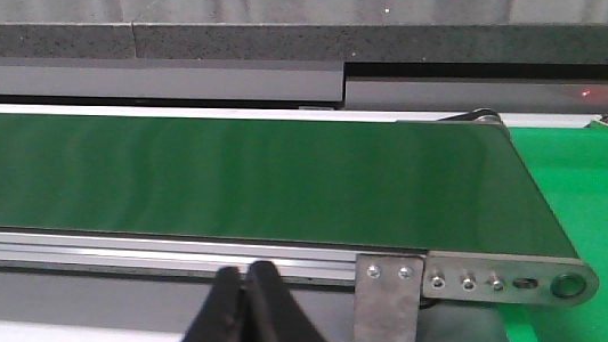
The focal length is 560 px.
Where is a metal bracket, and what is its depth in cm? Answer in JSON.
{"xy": [387, 279], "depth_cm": 29.0}
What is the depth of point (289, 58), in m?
0.577
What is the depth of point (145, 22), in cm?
59.1
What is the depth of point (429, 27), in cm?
53.9
